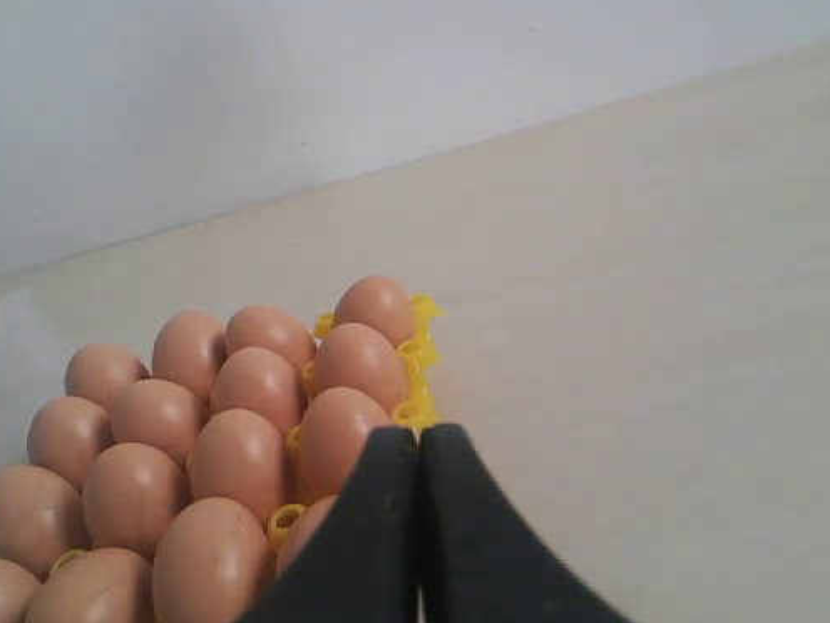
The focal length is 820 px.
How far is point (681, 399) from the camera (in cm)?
38.5
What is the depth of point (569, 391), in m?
0.411
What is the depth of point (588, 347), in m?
0.435
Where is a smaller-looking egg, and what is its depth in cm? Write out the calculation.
Position in the image: (338, 422)
Edge pixels: (303, 476), (365, 395)
Apparent size = √((365 − 303)² + (476 − 395)²) = 102 px
Physical size ≈ 4.0 cm
Depth = focal length × physical size / apparent size = 820 × 4.0 / 102 = 32.2 cm
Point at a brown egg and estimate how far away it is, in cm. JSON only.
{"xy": [27, 508], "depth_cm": 35.2}
